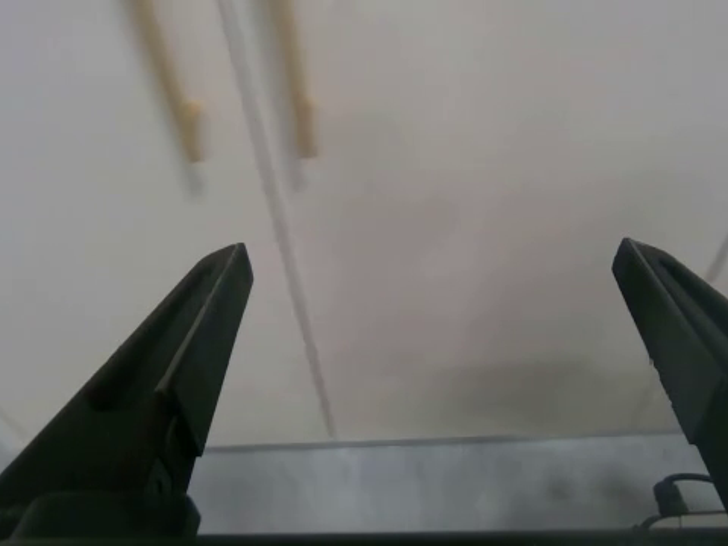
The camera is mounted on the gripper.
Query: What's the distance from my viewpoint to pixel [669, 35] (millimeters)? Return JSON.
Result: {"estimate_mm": 302}
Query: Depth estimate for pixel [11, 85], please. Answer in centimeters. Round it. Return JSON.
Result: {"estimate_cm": 34}
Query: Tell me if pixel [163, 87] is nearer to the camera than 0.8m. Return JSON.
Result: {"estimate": true}
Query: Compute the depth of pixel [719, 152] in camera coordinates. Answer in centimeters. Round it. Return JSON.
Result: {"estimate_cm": 36}
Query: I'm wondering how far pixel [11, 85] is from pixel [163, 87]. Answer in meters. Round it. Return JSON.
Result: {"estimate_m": 0.10}
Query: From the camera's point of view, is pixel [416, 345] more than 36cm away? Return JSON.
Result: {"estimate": true}
